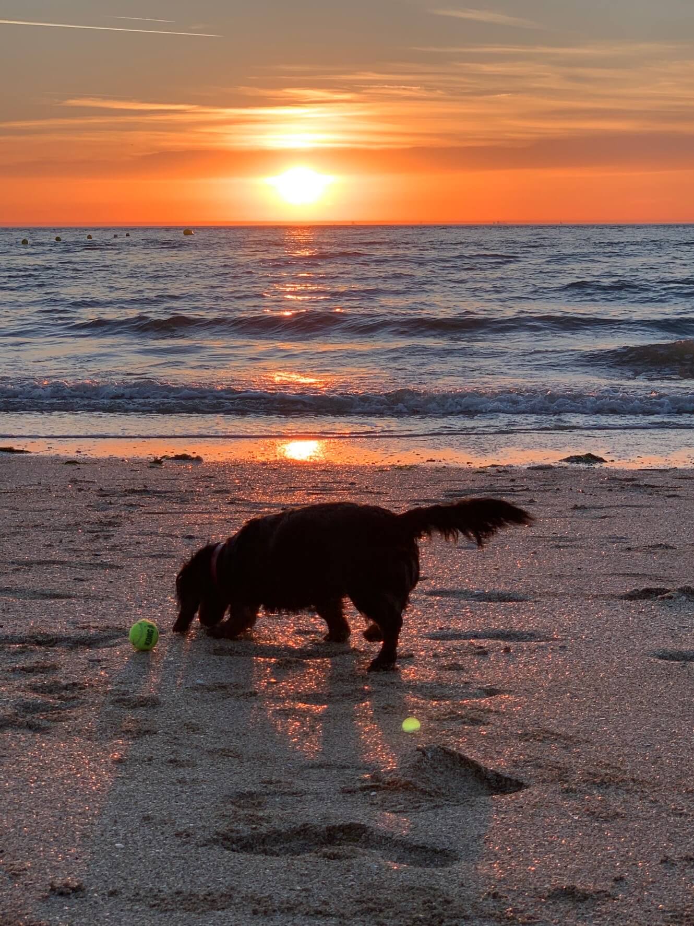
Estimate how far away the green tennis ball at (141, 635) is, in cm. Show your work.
Edge pixels: (143, 619), (143, 651)
Real size ≈ 14.1 cm
Apparent size = 651 - 619 = 32 px
Focal length ≈ 990 px
Distance = focal length * real size / apparent size = 990 * 14.1 / 32 = 436.2 cm
